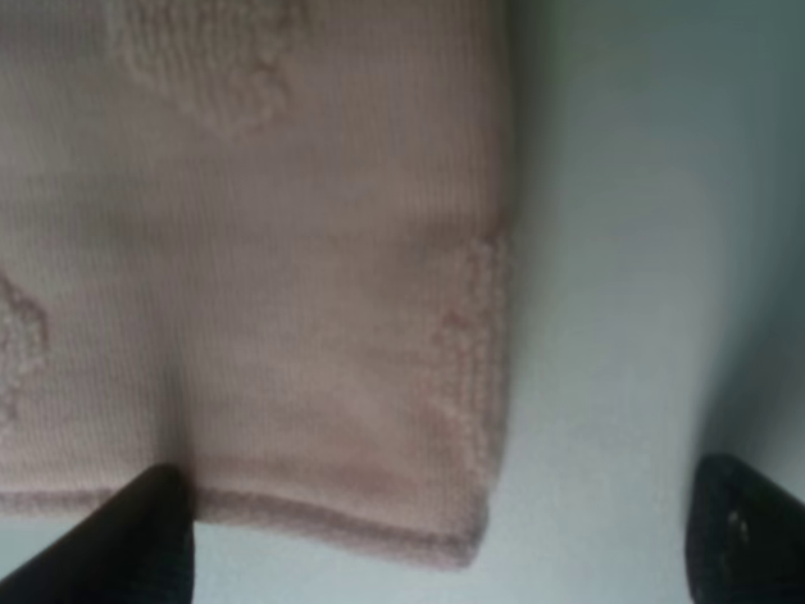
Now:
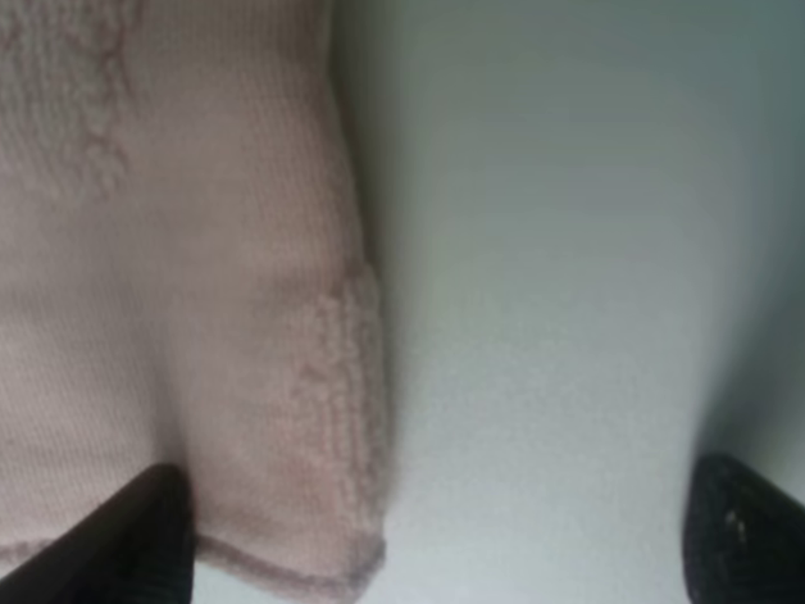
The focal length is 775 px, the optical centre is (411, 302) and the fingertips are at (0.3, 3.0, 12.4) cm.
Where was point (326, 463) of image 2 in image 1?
[461, 415]
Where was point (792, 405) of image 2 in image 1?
out of view
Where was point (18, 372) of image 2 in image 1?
[136, 306]
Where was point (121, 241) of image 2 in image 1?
[267, 176]
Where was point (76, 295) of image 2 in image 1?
[209, 230]
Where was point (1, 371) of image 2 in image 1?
[118, 304]
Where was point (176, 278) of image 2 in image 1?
[318, 219]
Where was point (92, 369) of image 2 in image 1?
[213, 311]
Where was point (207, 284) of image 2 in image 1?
[352, 225]
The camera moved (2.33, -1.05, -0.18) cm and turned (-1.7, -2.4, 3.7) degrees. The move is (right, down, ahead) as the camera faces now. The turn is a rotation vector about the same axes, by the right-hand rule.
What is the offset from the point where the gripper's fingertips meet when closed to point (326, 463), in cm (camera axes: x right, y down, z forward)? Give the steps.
In image 1: (461, 415)
Lens distortion: small
Corrected for the turn = (461, 415) rotated by (1.7, 2.4, -3.7) degrees = (500, 388)
Parallax in x = 500 - 326 = 174 px
Pixels from centre = 500 - 411 = 89 px
Depth = (focal length × move right - pixels from centre × move ahead) / parallax = (775 × 2.33 - 89 × (-0.18)) / 174 = (1805.75 - (-16.02)) / 174 = 1821.77 / 174 = 10.5 cm
Right of the camera = (x - centre x) × depth / focal length = (326 - 411) × 10.5 / 775 = -1.2 cm
Down from the camera = (y - centre y) × depth / focal length = (463 - 302) × 10.5 / 775 = 2.2 cm
From the fingertips = (right, down, depth) - fingertips = (-1.2, 2.2, 10.5) - (0.3, 3.0, 12.4) = (-1.5, -0.8, -1.9) cm
Would closing now pinch that exact spot? maybe
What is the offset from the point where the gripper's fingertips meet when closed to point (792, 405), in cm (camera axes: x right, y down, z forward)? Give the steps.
In image 1: out of view, so can't triangulate
Estimated depth ≈ 11.2 cm
Right of the camera = (x - centre x) × depth / focal length = (792 - 411) × 11.2 / 775 = 5.5 cm
Down from the camera = (y - centre y) × depth / focal length = (405 - 302) × 11.2 / 775 = 1.5 cm
From the fingertips = (right, down, depth) - fingertips = (5.5, 1.5, 11.2) - (0.3, 3.0, 12.4) = (5.2, -1.5, -1.2) cm
Would closing now pinch that exact spot? no
